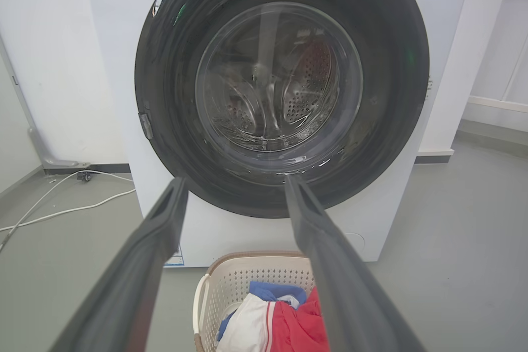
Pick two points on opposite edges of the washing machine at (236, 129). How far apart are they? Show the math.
Real span ≈ 59.5 cm
Endpoints: (122, 129), (424, 129)
Apparent span = 424 - 122 = 302 px
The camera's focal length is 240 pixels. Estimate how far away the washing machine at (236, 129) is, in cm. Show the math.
Depth = focal length * real span / apparent span = 240 * 59.5 / 302 = 47.3 cm
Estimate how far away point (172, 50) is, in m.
0.384
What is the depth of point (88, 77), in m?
0.975
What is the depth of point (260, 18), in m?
0.400
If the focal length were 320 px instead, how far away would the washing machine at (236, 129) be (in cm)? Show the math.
Depth = focal length * real span / apparent span = 320 * 59.5 / 302 = 63.0 cm
